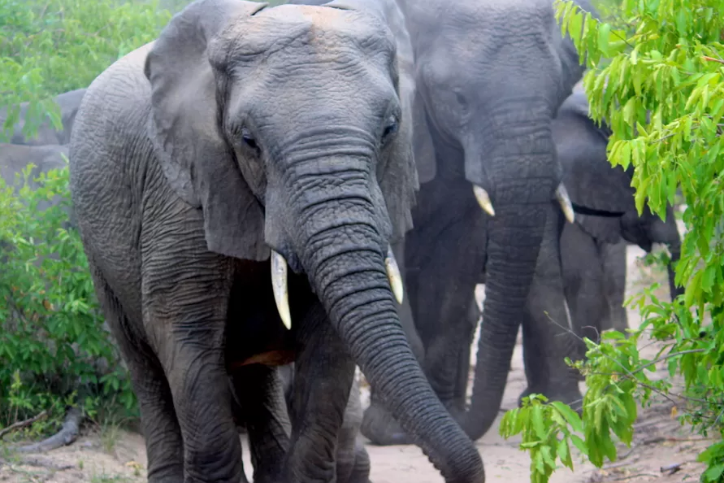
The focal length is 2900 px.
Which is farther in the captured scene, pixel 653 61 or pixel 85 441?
pixel 85 441

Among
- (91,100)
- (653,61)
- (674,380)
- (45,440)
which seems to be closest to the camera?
(653,61)

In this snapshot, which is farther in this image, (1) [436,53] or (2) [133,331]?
(1) [436,53]

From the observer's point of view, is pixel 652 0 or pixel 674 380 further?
pixel 674 380

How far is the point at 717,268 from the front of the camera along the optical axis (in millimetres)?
9735

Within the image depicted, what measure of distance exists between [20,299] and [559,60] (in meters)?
3.86

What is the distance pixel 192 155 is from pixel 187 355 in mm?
884

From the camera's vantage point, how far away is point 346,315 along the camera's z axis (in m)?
10.9

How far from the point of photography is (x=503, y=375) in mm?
18363

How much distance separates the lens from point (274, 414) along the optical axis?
14.5m

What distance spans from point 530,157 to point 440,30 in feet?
5.23

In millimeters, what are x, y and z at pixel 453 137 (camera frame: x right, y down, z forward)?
(583, -669, 18570)

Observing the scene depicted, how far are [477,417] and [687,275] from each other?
28.5 feet

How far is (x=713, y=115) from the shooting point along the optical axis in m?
9.01

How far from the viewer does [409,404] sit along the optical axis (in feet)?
34.7

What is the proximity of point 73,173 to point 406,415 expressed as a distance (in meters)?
4.35

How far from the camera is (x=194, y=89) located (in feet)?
40.8

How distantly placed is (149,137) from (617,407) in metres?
3.28

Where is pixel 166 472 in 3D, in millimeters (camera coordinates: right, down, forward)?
(-963, 1136, 14223)

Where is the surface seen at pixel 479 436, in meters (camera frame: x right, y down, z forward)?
(0.78, 1.29, 19.14)

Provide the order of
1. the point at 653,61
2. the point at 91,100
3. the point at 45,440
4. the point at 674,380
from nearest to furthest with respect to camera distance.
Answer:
1. the point at 653,61
2. the point at 91,100
3. the point at 45,440
4. the point at 674,380

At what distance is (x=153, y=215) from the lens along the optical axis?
12822 mm

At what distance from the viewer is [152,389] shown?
14.5 m
